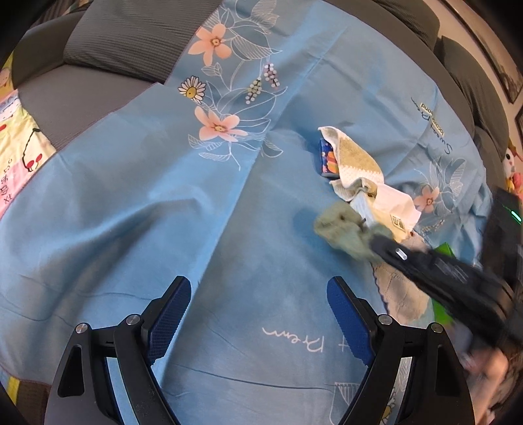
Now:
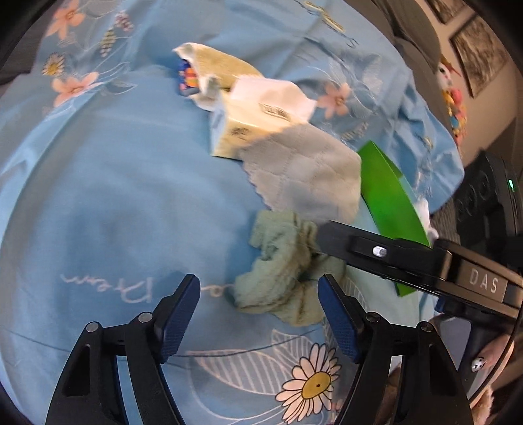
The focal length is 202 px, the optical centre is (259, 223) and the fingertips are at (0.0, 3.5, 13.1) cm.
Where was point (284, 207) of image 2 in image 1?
[390, 297]
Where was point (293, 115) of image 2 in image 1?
[405, 225]
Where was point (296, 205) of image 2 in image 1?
[397, 295]
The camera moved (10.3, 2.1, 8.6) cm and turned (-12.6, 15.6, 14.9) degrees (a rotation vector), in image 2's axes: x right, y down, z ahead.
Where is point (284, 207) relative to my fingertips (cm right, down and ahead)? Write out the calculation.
Same point in image 1: (390, 297)
Lens distortion: too large to triangulate
Depth ≈ 19.8 cm
Right of the camera = (x - centre x) * depth / focal length = (284 - 259) * 19.8 / 202 = 2.5 cm
Down from the camera = (y - centre y) * depth / focal length = (207 - 223) * 19.8 / 202 = -1.6 cm
Offset = (right, down, depth) - fingertips = (2.5, -1.6, 19.8) - (0.0, 3.5, 13.1) = (2.5, -5.1, 6.7) cm
Between the fingers? no
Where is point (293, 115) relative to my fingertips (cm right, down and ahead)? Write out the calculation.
Same point in image 1: (405, 225)
Lens distortion: too large to triangulate
Depth ≈ 22.0 cm
Right of the camera ≈ 4.1 cm
Down from the camera ≈ -13.2 cm
Offset = (right, down, depth) - fingertips = (4.1, -13.2, 22.0) - (0.0, 3.5, 13.1) = (4.1, -16.7, 8.9) cm
Between the fingers? no
